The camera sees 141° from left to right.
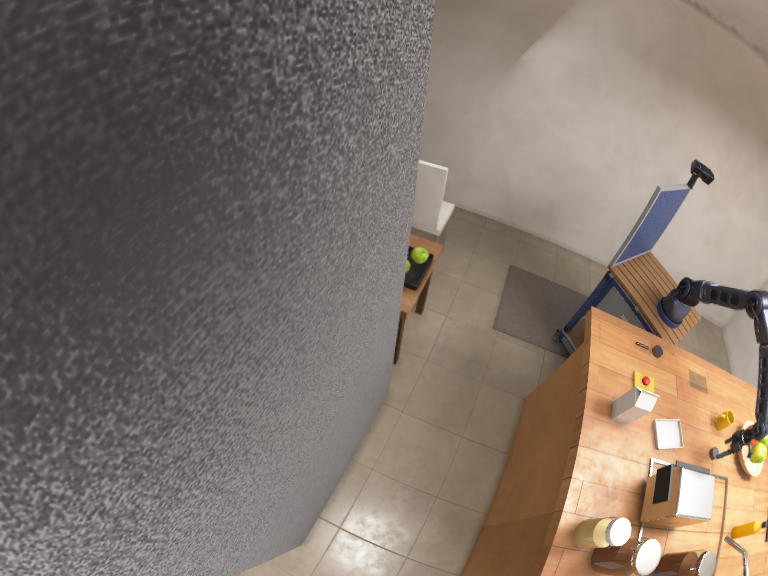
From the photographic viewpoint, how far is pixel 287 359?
478 mm

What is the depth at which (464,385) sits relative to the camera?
6.305 feet

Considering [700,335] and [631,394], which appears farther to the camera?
[700,335]

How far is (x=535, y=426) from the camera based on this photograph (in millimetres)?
1429

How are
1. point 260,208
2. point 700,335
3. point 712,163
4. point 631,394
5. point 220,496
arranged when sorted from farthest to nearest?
1. point 700,335
2. point 712,163
3. point 631,394
4. point 220,496
5. point 260,208

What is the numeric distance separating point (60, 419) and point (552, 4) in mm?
2951

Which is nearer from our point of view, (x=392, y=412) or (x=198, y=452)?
(x=198, y=452)

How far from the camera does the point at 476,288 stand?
96.82 inches

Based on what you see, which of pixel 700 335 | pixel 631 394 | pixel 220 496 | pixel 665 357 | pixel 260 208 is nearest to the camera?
pixel 260 208

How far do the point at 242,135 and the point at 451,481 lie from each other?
185.8 centimetres

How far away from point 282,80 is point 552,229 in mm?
3154

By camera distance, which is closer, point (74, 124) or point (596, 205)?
point (74, 124)

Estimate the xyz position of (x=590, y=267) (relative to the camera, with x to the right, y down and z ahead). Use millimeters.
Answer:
(2102, -209, 2703)

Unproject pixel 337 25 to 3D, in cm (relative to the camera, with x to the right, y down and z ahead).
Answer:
(-5.2, -29.6, 26.3)

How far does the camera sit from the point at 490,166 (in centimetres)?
268.3

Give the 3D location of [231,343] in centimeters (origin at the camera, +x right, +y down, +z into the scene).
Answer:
(-17.7, 6.4, 33.0)

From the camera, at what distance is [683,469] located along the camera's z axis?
1.816 ft

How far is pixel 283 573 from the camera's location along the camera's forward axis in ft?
3.672

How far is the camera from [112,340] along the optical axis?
17.7 centimetres

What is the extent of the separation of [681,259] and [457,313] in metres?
2.535

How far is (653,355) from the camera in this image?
105.1 centimetres

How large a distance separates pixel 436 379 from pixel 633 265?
1.477m

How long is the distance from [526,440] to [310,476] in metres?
1.192
